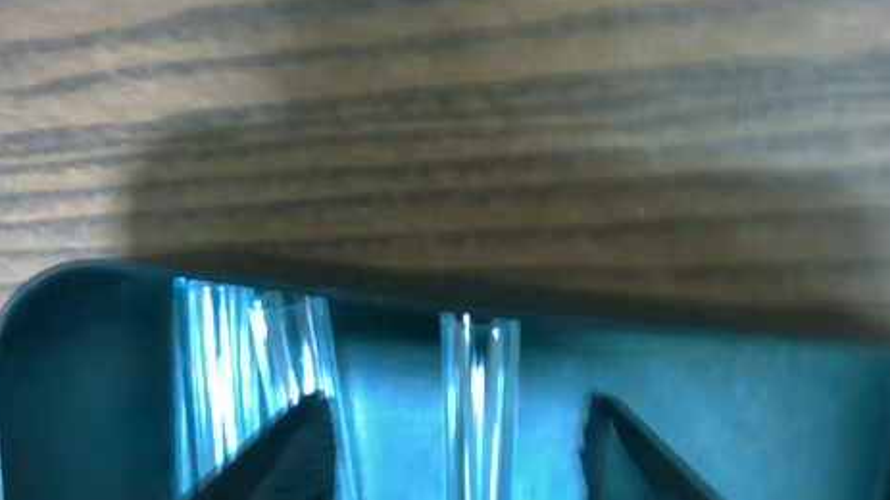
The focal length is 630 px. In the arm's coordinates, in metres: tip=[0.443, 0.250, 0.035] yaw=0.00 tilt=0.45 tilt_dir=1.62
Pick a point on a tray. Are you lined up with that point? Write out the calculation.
Tray: at (56, 337)
Going straight down, the gripper lands at: (482, 336)
Error right in the picture ~ -0.077 m
Error up in the picture ~ 0.009 m
Picture right, in the arm's axes = (cos(yaw), sin(yaw)) = (cos(0.00), sin(0.00)) = (1.000, 0.000)
Picture up, in the arm's axes = (-sin(yaw), cos(yaw)) = (0.000, 1.000)
Move = error right * picture right + error up * picture up = -0.077 * (1.000, 0.000) + 0.009 * (0.000, 1.000) = (-0.077, 0.009) m
Goal = tip + move = (0.443, 0.250) + (-0.077, 0.009) = (0.366, 0.259) m
Distance to move = sqrt((-0.077)**2 + 0.009**2) = 0.078 m
Lined up (within 0.02 m)? 0.078 >= 0.02, so no
